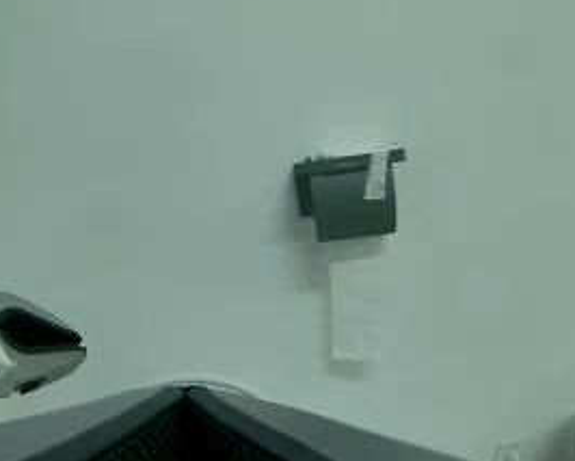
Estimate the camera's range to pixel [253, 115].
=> Around 60.7 cm
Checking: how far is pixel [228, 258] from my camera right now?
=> Around 64.6 cm
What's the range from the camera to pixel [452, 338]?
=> Around 66.3 cm
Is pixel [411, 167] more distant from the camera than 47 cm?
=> Yes
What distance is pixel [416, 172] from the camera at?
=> Around 61.9 cm
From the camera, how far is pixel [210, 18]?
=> Around 57.7 cm
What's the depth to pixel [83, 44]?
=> Around 58.0 cm
